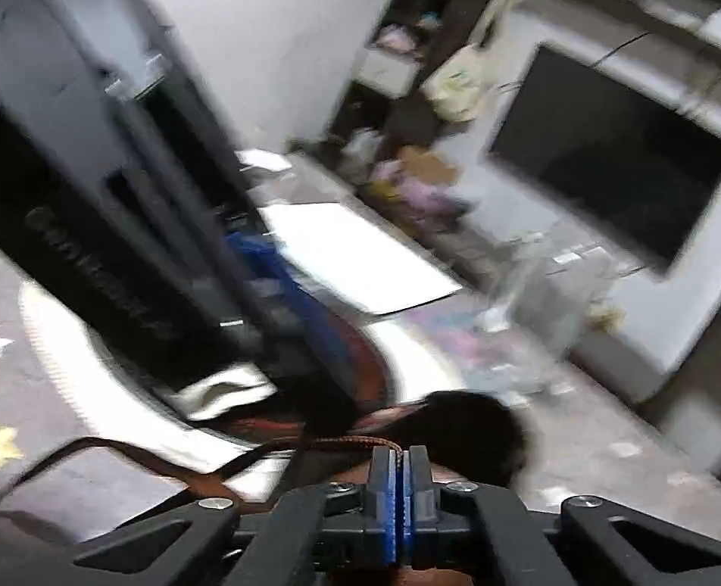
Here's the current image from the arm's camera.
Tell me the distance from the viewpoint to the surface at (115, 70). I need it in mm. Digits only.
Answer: 120
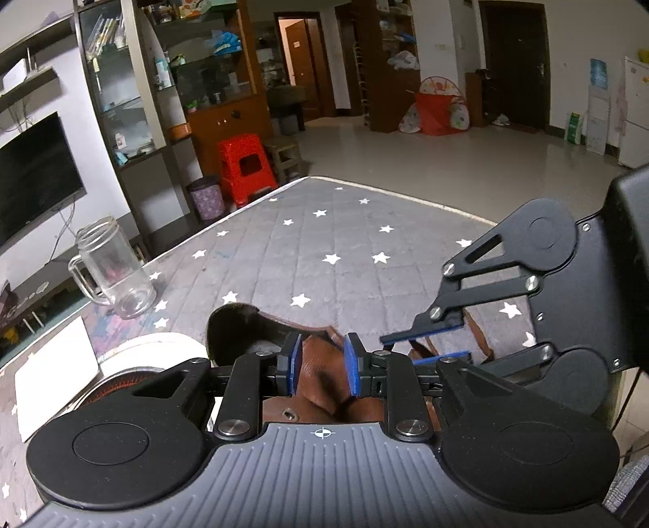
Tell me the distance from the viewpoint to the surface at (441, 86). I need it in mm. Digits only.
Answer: 3158
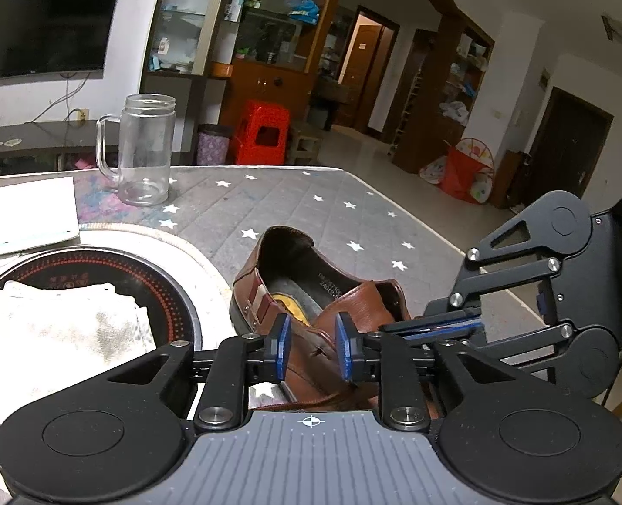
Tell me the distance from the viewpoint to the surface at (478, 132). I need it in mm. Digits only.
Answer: 3536
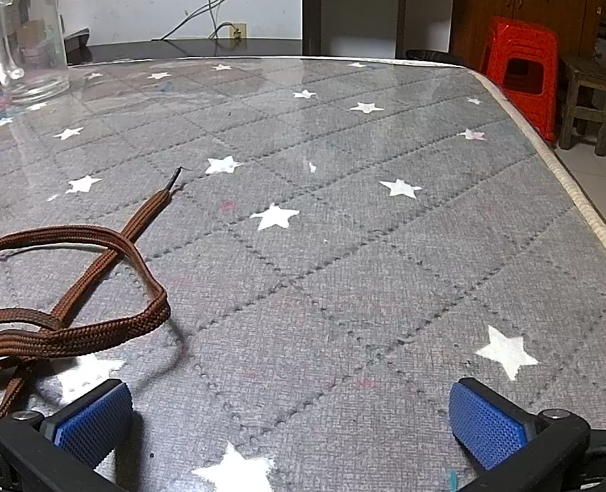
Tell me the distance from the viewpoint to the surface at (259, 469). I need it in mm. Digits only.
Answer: 139
